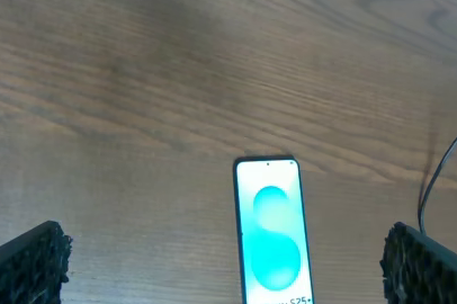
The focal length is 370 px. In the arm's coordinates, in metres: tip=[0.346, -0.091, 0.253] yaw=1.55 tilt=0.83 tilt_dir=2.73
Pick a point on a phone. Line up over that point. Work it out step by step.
Phone: pixel (277, 287)
Where the gripper would land: (114, 228)
Gap right in the picture: about 0.160 m
Gap up in the picture: about -0.055 m
Picture right, in the arm's axes = (cos(yaw), sin(yaw)) = (cos(1.55), sin(1.55)) = (0.021, 1.000)
Picture up, in the arm's axes = (-sin(yaw), cos(yaw)) = (-1.000, 0.021)
Move = gap right * picture right + gap up * picture up = 0.160 * (0.021, 1.000) + (-0.055) * (-1.000, 0.021) = (0.058, 0.159) m
Goal = tip + move = (0.346, -0.091) + (0.058, 0.159) = (0.404, 0.068) m
Distance to move = sqrt(0.058^2 + 0.159^2) = 0.169 m
Lined up before the move (within 0.02 m)? 0.169 >= 0.02, so no
